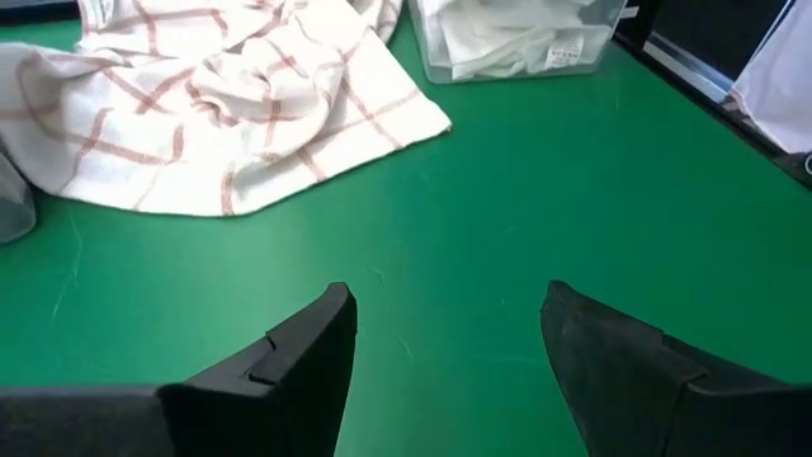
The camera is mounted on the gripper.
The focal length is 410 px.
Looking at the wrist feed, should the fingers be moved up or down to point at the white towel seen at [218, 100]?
up
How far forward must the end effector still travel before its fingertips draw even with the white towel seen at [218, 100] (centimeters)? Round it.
20
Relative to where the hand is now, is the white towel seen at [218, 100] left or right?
left
